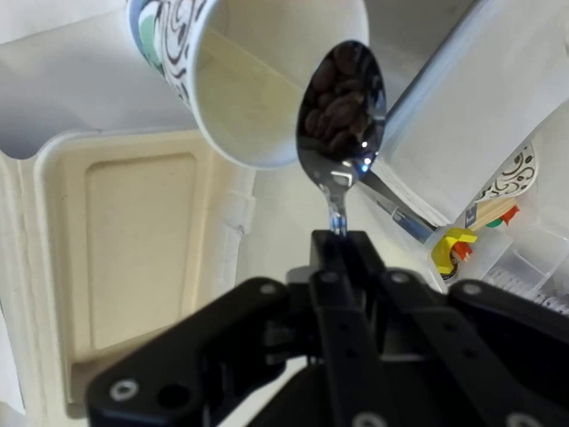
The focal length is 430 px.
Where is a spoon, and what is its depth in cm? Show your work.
Location: (342, 110)
Edges: (298, 123), (379, 148)
Span in pixels = √((379 − 298)² + (148 − 123)²) = 85 px
True span ≈ 3.2 cm
Distance = focal length × true span / span in pixels = 430 × 3.2 / 85 = 16.2 cm
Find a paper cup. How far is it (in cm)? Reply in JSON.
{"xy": [235, 51], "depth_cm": 21.9}
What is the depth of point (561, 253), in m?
0.57
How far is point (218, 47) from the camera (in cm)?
22.0
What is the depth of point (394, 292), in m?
0.12
